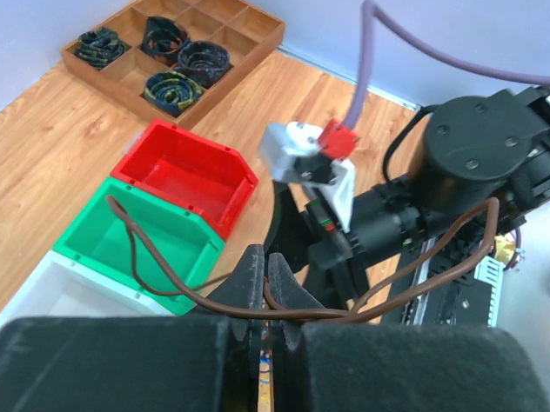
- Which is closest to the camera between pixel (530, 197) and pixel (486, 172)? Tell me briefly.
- Pixel (486, 172).
